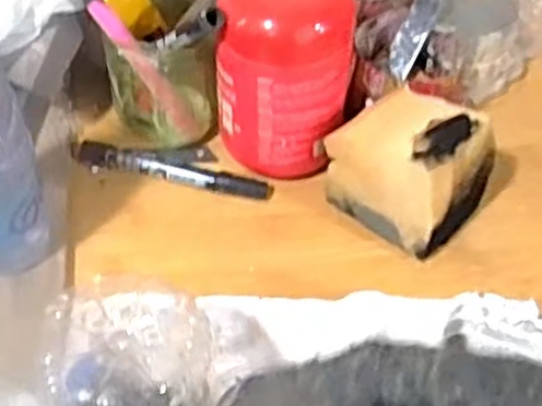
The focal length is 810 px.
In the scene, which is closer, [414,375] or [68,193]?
[414,375]

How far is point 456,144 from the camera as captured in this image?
48.5 centimetres

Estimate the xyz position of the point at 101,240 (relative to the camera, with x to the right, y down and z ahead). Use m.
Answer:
(-0.111, 0.025, 0.522)

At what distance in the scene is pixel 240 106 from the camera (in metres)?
0.51

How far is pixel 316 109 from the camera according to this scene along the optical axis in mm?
508

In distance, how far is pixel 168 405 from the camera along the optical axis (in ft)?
1.18

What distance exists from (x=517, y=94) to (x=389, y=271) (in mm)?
193

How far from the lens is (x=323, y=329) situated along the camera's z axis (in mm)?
490

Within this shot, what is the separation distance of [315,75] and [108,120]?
0.572 feet

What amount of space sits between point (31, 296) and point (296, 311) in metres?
0.16

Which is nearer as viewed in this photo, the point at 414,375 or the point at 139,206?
the point at 414,375

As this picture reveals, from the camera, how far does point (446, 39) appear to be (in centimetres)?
56.3

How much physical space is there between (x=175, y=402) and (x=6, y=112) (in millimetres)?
172

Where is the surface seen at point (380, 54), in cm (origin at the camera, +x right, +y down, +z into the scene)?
(7.5, -10.5, 58.2)

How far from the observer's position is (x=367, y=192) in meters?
0.51

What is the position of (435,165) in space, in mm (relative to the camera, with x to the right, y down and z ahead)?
(90, -22, 476)

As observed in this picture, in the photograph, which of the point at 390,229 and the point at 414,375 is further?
the point at 390,229

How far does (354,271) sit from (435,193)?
72mm

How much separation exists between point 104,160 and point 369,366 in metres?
0.34

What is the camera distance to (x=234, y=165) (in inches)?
22.15

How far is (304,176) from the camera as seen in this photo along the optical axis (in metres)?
0.54
